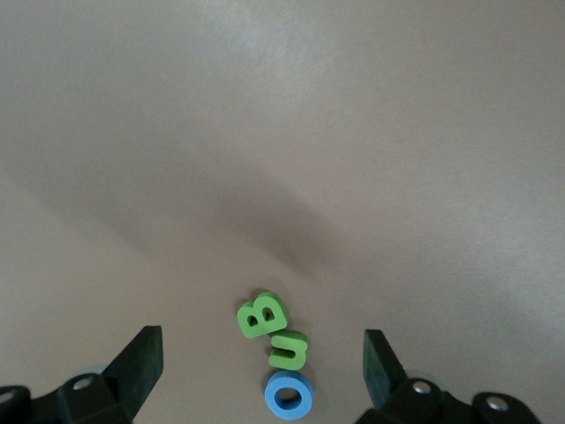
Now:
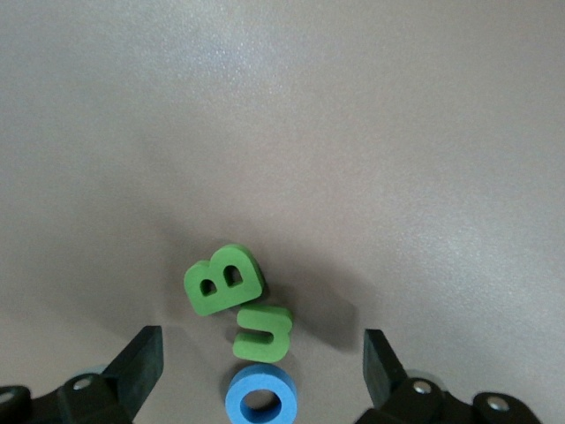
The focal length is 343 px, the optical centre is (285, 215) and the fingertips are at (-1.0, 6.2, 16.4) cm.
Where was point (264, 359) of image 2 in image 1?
[289, 368]
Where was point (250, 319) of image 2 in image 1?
[279, 342]
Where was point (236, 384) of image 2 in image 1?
[271, 383]
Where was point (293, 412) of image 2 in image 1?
[310, 403]
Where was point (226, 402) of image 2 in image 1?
[265, 394]
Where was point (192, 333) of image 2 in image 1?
[243, 349]
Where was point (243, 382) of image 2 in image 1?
[275, 382]
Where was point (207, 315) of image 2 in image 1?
[252, 338]
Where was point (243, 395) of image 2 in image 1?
[276, 390]
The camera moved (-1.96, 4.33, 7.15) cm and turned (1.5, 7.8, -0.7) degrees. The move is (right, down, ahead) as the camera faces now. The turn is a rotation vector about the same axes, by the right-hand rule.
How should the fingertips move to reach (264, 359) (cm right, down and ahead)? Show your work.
In image 1: (289, 368)
Lens distortion: small
Corrected for the turn = (289, 368) rotated by (-1.5, -7.8, 0.7) degrees = (240, 380)
Disparity in x = 240 - 264 = -24 px
Pixels from centre = 240 - 285 = -45 px
Depth = (focal length * move right - pixels from centre * move ahead) / disparity = (343 * (-1.96) - (-45) * 7.15) / (-24) = (-672.28 - (-321.75)) / (-24) = -350.53 / (-24) = 14.6 cm
Right of the camera = (x - centre x) * depth / focal length = (264 - 285) * 14.6 / 343 = -0.9 cm
Down from the camera = (y - centre y) * depth / focal length = (359 - 215) * 14.6 / 343 = 6.1 cm
Offset = (right, down, depth) - fingertips = (-0.9, 6.1, 14.6) - (-1.0, 6.2, 16.4) = (0.1, -0.1, -1.8) cm
Would the fingertips close on that exact spot? yes
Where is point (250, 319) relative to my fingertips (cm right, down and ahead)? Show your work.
In image 1: (279, 342)
Lens distortion: small
Corrected for the turn = (279, 342) rotated by (-1.5, -7.8, 0.7) degrees = (230, 354)
Disparity in y = 354 - 319 = 35 px
Pixels from centre = 354 - 215 = 139 px
Depth = (focal length * move down - pixels from centre * move ahead) / disparity = (343 * 4.33 - 139 * 7.15) / 35 = (1485.19 - 993.85) / 35 = 491.34 / 35 = 14.0 cm
Right of the camera = (x - centre x) * depth / focal length = (250 - 285) * 14.0 / 343 = -1.4 cm
Down from the camera = (y - centre y) * depth / focal length = (319 - 215) * 14.0 / 343 = 4.2 cm
Offset = (right, down, depth) - fingertips = (-1.4, 4.2, 14.0) - (-1.0, 6.2, 16.4) = (-0.4, -2.0, -2.4) cm
Would the fingertips close on that exact spot? no
